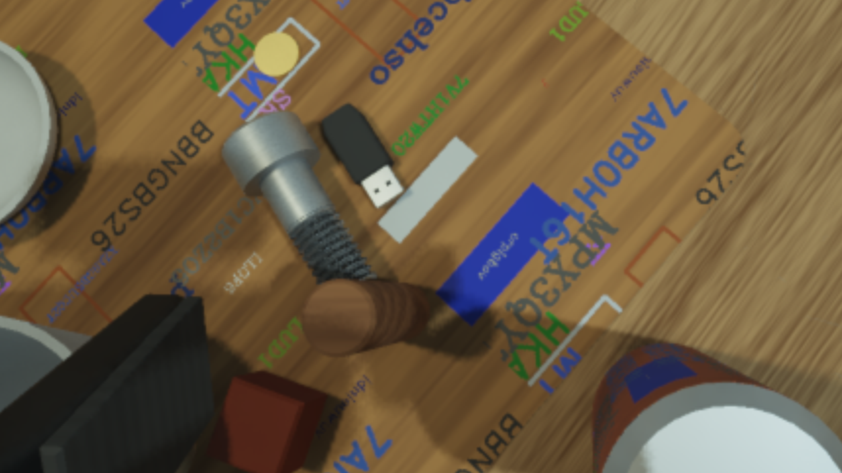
For the hand to aim right at the block @ [265, 424], up or down according to its camera?
(A) down
(B) up
Answer: (A)
I need to center on the cylinder @ [362, 315]. Shift left or right?
(A) left
(B) right
Answer: (A)
You're trying to reach the coin. Move left or right?
(A) right
(B) left
Answer: (B)
Lateral shift needed to align the end effector with the USB stick?
(A) 6.4 centimetres to the left
(B) 6.4 centimetres to the right
Answer: (A)
